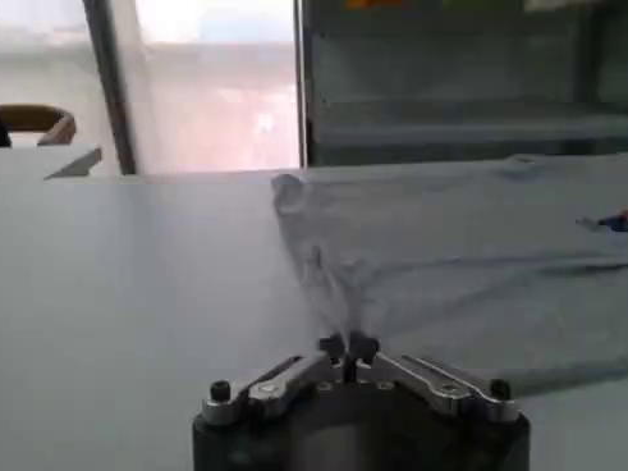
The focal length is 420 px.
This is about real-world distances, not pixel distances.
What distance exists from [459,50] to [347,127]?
0.546 metres

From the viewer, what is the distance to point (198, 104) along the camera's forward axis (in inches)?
62.66

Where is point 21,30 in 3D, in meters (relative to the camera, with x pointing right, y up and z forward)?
(-1.034, 0.725, 1.488)

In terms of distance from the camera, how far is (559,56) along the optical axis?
4.468 feet

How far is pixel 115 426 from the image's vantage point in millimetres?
196

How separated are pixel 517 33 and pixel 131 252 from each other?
1.415 metres

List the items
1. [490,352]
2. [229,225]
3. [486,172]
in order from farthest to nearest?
1. [486,172]
2. [229,225]
3. [490,352]

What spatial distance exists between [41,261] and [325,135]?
792 millimetres

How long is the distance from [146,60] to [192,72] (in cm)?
16.9

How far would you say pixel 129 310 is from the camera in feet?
0.913

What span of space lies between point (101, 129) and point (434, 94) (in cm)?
125.0

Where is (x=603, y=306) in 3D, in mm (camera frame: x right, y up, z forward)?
(172, -42, 248)

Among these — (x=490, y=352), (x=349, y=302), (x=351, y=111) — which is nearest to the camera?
(x=490, y=352)

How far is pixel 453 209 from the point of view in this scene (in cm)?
39.8

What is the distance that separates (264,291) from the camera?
293mm

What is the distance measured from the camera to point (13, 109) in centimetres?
146.6

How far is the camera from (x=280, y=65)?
5.022 ft

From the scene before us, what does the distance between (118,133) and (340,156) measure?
88.2cm

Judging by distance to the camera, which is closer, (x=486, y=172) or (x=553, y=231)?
(x=553, y=231)

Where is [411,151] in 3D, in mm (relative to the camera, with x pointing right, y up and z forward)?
(313, 269, 1354)

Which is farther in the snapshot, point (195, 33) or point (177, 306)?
point (195, 33)

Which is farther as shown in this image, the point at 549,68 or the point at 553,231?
the point at 549,68

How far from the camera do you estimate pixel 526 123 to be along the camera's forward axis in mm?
1076
